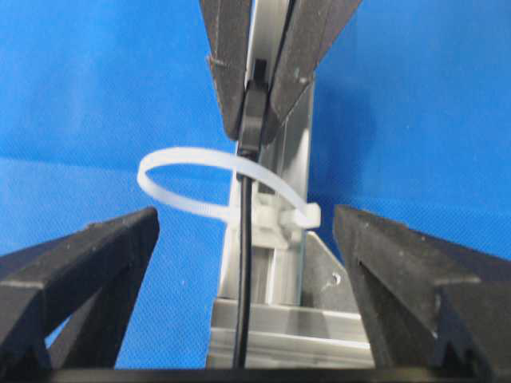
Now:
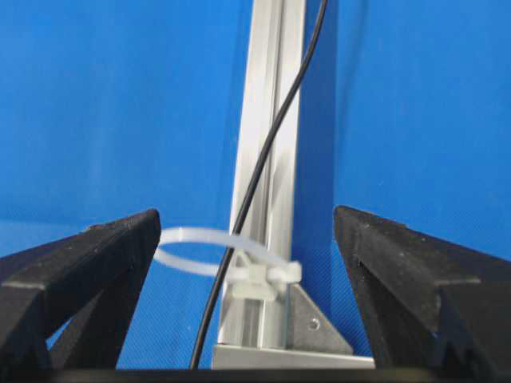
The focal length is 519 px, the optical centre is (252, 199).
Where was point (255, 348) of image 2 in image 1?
[263, 304]
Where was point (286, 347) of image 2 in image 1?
[300, 304]
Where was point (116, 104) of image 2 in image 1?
[105, 28]
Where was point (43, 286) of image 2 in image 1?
on the gripper
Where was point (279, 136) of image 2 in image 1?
hidden
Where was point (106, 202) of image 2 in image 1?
[91, 137]
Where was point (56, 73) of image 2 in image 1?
out of view
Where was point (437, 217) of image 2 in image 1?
[475, 165]
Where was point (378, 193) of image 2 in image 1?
[407, 136]
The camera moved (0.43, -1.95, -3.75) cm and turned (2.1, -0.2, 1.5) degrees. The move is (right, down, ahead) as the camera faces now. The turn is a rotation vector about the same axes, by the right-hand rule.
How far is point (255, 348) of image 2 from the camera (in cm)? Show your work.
Match in image 1: (263, 304)
Lens distortion: small
Corrected for the turn = (263, 304) rotated by (-2.1, 0.2, -1.5) degrees = (268, 324)
Parallax in y = 324 - 348 = -24 px
Pixels from centre = 324 - 199 = 125 px
Depth = (focal length * move down - pixels from centre * move ahead) / parallax = (519 * (-1.95) - 125 * (-3.75)) / (-24) = (-1012.05 - (-468.75)) / (-24) = -543.3 / (-24) = 22.6 cm
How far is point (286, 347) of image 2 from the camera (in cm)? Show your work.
Match in image 1: (300, 304)
Lens distortion: small
Corrected for the turn = (300, 304) rotated by (-2.1, 0.2, -1.5) degrees = (305, 323)
Parallax in y = 323 - 347 = -24 px
Pixels from centre = 323 - 199 = 124 px
Depth = (focal length * move down - pixels from centre * move ahead) / parallax = (519 * (-1.95) - 124 * (-3.75)) / (-24) = (-1012.05 - (-465)) / (-24) = -547.05 / (-24) = 22.8 cm
